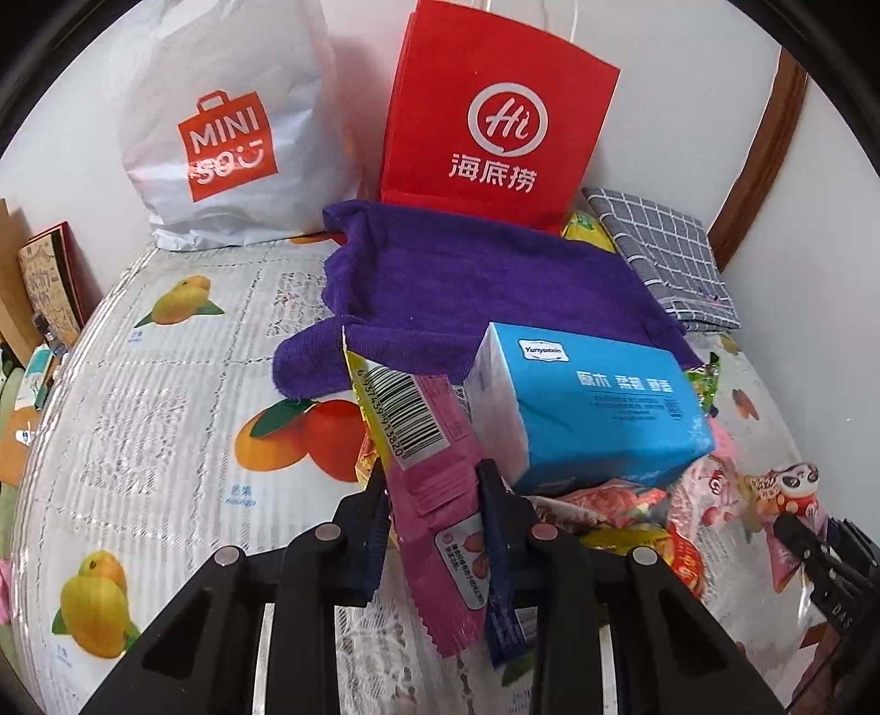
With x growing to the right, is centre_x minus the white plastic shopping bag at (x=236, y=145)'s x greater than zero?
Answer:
yes
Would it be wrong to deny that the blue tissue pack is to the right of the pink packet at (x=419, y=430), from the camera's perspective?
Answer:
yes
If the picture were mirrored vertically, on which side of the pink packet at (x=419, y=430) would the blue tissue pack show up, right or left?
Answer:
right
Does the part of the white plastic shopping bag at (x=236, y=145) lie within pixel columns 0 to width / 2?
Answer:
yes
